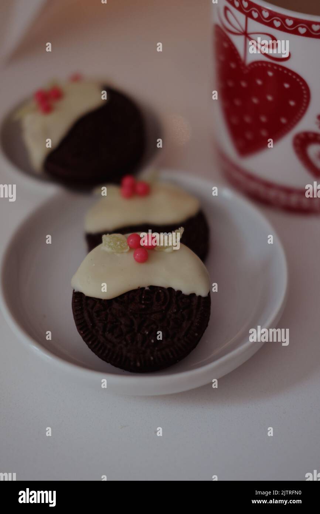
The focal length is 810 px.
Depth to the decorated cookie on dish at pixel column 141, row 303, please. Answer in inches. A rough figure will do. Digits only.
10

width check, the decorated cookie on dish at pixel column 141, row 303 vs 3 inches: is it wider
No

